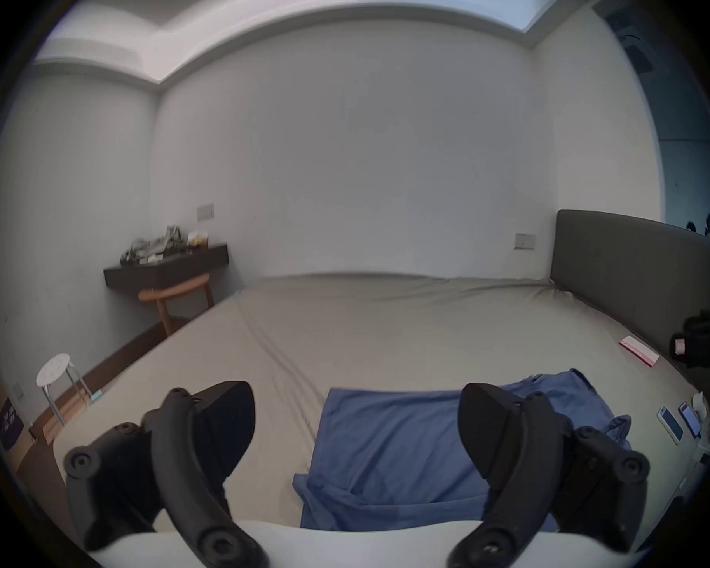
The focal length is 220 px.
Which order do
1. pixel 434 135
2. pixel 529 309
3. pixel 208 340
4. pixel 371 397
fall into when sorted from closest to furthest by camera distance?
1. pixel 371 397
2. pixel 208 340
3. pixel 529 309
4. pixel 434 135

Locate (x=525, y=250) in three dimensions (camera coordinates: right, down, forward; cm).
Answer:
(110.6, -21.5, 115.1)

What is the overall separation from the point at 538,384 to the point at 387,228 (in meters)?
1.063

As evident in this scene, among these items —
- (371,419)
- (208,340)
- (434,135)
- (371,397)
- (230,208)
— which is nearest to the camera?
(371,419)

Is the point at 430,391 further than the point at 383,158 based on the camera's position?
No

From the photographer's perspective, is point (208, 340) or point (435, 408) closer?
point (435, 408)

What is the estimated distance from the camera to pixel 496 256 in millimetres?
1193

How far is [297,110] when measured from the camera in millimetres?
1061

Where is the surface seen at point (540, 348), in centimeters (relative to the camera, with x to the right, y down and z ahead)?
(59.3, 20.6, 52.5)

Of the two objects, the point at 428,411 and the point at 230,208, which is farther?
the point at 230,208

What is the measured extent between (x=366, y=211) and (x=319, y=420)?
1.089m

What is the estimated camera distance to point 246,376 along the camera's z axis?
0.501 metres

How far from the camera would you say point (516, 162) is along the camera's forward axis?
3.249ft

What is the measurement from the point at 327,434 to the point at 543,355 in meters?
0.644

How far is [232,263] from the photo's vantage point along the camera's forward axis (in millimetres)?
1421

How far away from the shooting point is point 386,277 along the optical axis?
1.278m

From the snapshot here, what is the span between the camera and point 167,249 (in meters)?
1.125

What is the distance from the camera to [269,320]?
0.804m

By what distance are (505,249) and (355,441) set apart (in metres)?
1.358

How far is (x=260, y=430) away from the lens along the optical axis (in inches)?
13.78

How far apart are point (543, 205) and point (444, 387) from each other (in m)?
1.399

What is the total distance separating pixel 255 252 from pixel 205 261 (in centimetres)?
34.0

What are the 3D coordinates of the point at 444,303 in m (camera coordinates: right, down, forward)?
(0.388, 0.086, 0.908)
